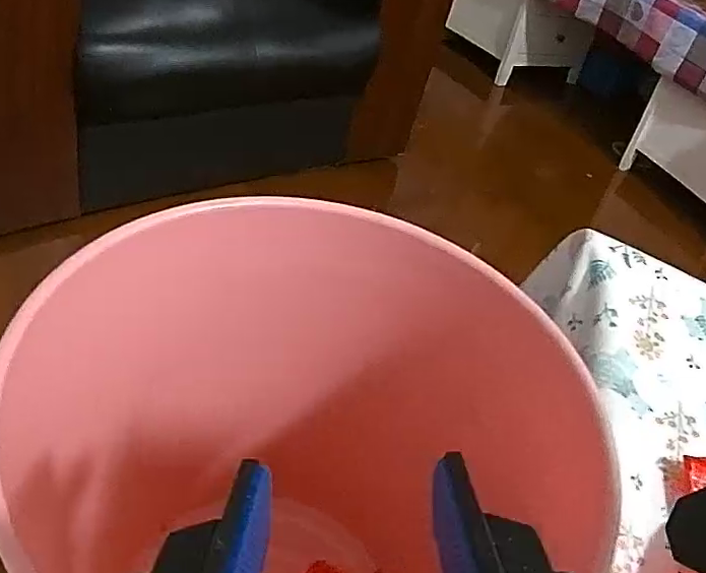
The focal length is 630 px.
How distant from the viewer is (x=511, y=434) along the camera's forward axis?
0.256 m

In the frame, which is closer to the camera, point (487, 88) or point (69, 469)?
point (69, 469)

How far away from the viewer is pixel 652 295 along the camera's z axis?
0.349m

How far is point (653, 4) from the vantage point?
1.397 meters

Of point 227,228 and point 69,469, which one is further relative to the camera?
point 227,228

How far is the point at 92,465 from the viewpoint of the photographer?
241 mm

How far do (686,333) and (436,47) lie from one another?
3.221ft

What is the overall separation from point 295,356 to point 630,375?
0.563ft

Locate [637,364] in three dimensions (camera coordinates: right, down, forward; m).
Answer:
(0.151, 0.040, 0.306)

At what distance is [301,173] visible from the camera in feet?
4.128

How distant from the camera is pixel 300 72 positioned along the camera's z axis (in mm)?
1021

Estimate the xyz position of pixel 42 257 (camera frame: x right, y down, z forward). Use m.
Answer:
(-0.504, -0.051, 0.928)

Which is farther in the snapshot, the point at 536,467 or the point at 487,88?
the point at 487,88

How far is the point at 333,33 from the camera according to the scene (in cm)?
103.6

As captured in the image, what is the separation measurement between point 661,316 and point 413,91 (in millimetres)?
988

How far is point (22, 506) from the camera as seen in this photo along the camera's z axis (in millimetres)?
162

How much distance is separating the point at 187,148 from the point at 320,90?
256 mm
